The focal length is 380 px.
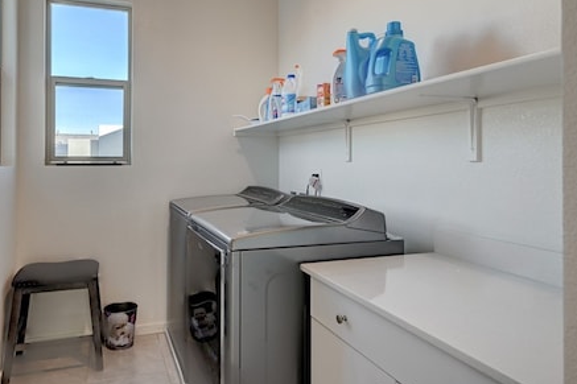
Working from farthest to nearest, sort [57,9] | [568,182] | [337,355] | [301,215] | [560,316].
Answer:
1. [57,9]
2. [301,215]
3. [337,355]
4. [560,316]
5. [568,182]

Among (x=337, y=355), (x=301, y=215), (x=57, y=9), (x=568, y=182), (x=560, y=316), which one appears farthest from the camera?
(x=57, y=9)

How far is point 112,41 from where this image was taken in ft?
8.57

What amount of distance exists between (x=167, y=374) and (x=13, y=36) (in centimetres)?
232

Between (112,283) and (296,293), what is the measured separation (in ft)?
5.60

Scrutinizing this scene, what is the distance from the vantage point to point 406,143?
1885 mm

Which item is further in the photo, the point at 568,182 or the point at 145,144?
the point at 145,144

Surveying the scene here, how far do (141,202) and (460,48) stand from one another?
2.19 meters

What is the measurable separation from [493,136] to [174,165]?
2062mm

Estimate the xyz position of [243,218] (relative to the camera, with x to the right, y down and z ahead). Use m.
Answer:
(-0.23, 0.13, 1.85)

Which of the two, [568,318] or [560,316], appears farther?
[560,316]

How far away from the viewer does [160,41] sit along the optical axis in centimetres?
267

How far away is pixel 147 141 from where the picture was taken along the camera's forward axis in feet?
8.81

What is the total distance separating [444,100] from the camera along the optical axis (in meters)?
1.63

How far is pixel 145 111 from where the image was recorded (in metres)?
2.66

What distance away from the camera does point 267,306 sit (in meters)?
1.50

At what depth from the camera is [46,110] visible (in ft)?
7.93

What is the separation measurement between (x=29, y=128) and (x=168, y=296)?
1.54 metres

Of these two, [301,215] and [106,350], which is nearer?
[301,215]

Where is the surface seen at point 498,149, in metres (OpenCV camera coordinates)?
(0.75, -0.16, 1.48)

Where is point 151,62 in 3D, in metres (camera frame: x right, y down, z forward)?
(-1.03, -0.97, 2.66)

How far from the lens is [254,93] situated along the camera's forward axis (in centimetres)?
304

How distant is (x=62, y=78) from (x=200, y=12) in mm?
1146
